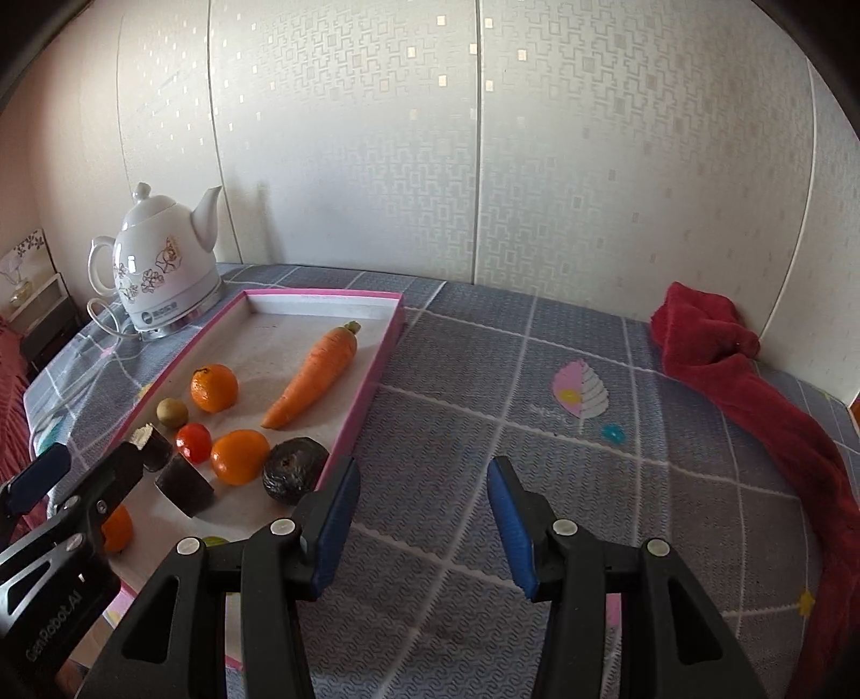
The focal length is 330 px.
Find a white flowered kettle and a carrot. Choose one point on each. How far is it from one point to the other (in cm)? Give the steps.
White flowered kettle: pixel (165, 275), depth ≈ 28.7 cm
Carrot: pixel (332, 352), depth ≈ 24.1 cm
Offset in the image plane ≈ 25.5 cm
Depth offset = 28.7 − 24.1 = 4.6 cm
Straight-line distance = √(offset in the image plane² + depth offset²) = √(25.5² + 4.6²) = 25.9 cm
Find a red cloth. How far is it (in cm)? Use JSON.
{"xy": [685, 319], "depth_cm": 22.2}
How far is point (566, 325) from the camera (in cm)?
30.6
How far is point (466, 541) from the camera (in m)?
0.161
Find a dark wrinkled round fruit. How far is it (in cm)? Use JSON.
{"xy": [294, 464], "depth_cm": 17.1}
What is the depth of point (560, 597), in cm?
5.4
